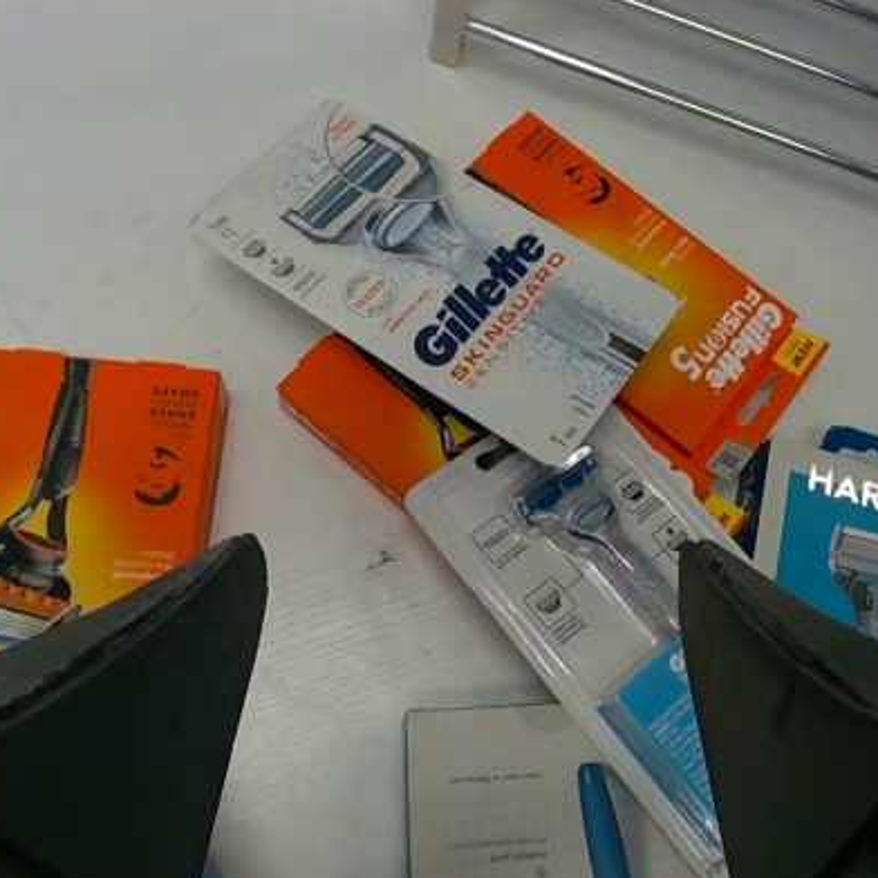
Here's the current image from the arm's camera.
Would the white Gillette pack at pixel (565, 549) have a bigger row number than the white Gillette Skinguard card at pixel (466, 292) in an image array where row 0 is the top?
yes
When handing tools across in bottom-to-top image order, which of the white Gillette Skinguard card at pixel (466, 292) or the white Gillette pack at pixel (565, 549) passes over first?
the white Gillette pack
